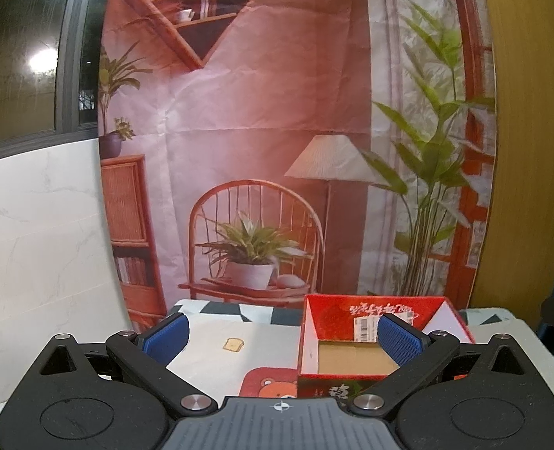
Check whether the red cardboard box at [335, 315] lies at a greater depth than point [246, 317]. no
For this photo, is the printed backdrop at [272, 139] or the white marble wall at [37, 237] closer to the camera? the printed backdrop
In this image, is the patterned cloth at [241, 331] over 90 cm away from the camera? no
